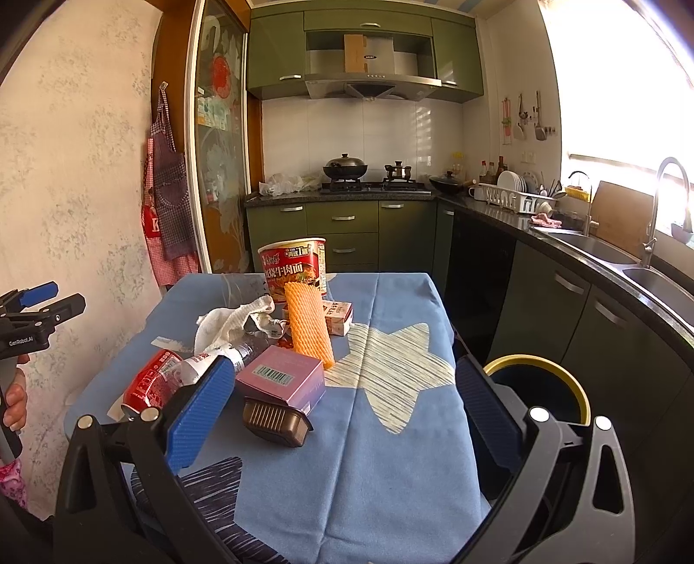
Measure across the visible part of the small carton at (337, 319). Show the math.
True size ≈ 6.1 cm
Endpoints: (337, 301), (337, 336)
Size in pixels = 336 − 301 = 35 px
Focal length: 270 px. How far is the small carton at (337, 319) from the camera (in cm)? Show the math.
Distance from the camera = focal length × true size ÷ size in pixels = 270 × 6.1 ÷ 35 = 47.1 cm
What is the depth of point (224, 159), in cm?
132.1
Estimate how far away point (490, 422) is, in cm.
7.4
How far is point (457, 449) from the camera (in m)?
0.232
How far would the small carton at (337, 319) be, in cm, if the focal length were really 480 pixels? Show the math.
Distance from the camera = focal length × true size ÷ size in pixels = 480 × 6.1 ÷ 35 = 83.7 cm
